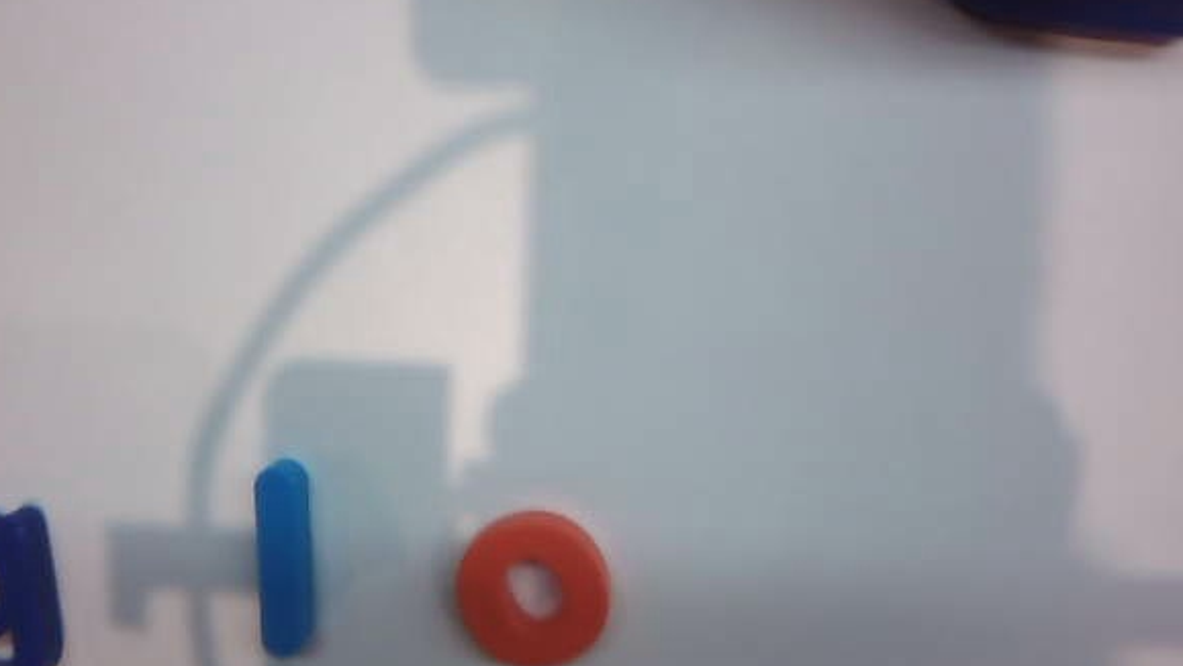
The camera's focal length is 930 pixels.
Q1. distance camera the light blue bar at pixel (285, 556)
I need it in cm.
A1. Depth: 15.2 centimetres.

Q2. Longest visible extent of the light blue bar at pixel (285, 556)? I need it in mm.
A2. 33 millimetres, roughly.

